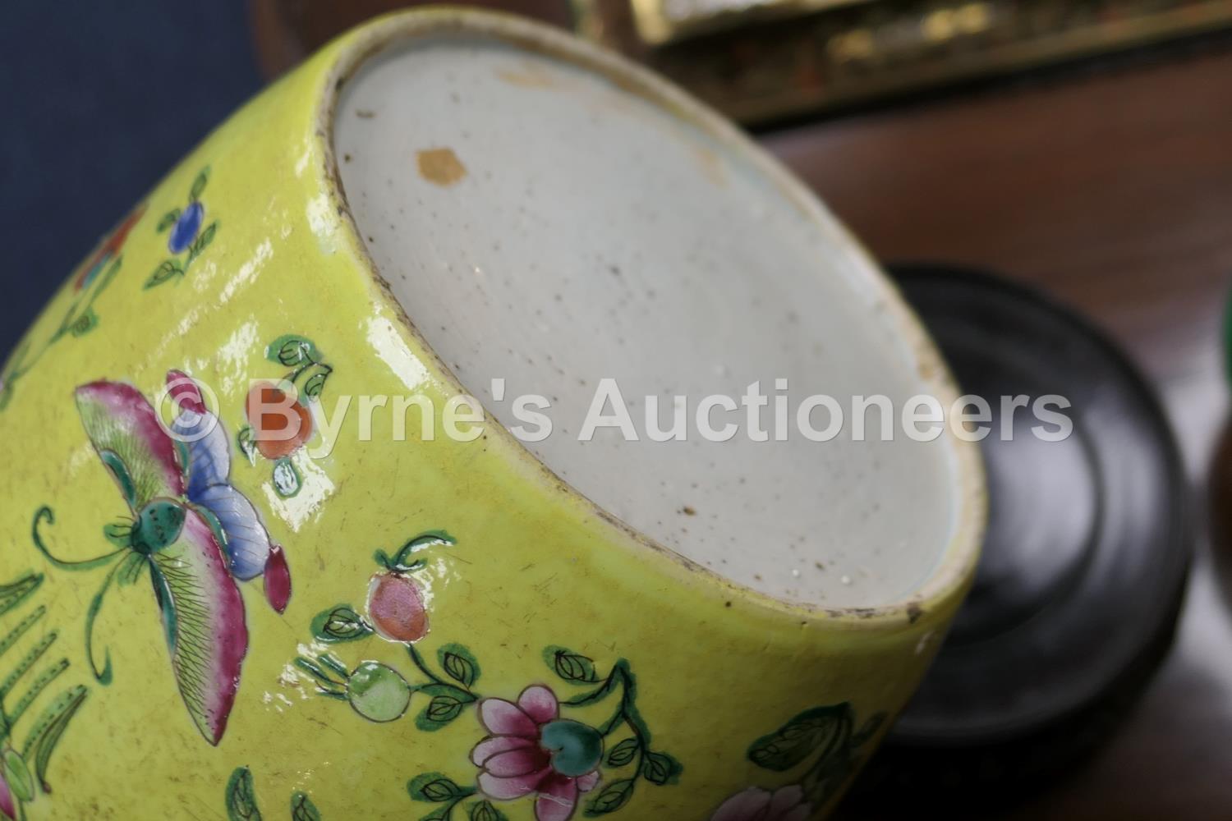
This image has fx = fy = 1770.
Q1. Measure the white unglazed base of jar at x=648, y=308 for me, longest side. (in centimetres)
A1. 12.8

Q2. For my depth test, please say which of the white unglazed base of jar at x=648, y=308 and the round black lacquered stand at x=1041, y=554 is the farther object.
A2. round black lacquered stand

